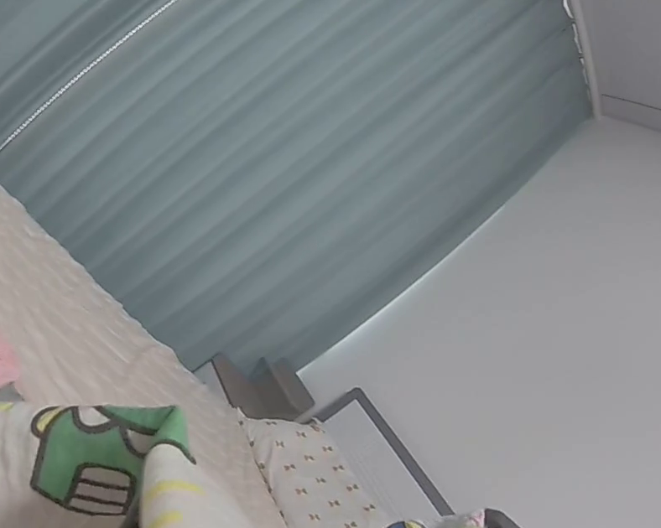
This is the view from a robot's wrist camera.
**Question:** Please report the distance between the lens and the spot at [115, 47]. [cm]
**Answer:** 117.1 centimetres

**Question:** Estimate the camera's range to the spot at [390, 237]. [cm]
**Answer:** 207.4 centimetres

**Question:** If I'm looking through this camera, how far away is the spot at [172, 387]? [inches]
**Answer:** 47.2 inches

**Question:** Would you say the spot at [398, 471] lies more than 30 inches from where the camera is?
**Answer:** Yep

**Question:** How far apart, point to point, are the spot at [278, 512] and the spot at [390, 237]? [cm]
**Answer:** 127.3 centimetres

